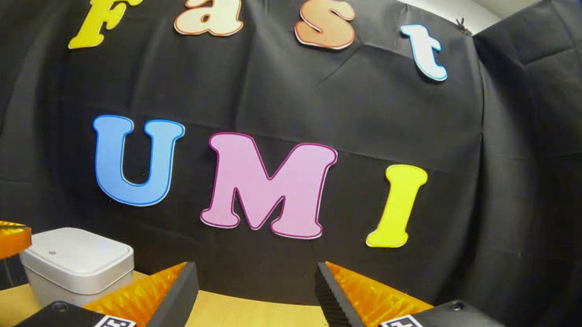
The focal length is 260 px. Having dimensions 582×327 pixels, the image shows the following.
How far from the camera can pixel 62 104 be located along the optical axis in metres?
0.618

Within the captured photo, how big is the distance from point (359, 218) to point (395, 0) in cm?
101.5

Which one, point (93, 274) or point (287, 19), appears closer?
point (93, 274)

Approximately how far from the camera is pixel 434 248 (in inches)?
28.55

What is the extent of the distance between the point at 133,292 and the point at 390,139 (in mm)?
765

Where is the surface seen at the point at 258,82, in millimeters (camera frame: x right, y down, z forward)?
(-92, -273, 708)

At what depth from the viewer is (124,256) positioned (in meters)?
0.375

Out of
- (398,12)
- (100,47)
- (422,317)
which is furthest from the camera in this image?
(398,12)

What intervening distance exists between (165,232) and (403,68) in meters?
0.996

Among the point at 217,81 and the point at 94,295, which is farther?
the point at 217,81

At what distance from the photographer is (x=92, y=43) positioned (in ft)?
2.045

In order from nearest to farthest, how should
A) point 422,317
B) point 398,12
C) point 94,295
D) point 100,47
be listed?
point 422,317 → point 94,295 → point 100,47 → point 398,12

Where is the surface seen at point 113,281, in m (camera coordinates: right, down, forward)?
(-0.311, 0.253, 0.327)

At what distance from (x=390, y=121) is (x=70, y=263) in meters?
0.893

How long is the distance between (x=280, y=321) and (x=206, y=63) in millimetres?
939

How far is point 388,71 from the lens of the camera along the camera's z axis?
2.471ft

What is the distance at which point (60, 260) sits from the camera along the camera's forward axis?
0.839 feet

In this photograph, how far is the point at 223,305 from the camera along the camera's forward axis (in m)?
0.662

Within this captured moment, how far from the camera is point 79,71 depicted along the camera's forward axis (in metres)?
0.623

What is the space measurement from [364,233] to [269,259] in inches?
11.80

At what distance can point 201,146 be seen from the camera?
0.683m

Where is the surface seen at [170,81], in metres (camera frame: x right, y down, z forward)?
(-0.363, -0.290, 0.675)

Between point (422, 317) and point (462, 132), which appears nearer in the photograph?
point (422, 317)
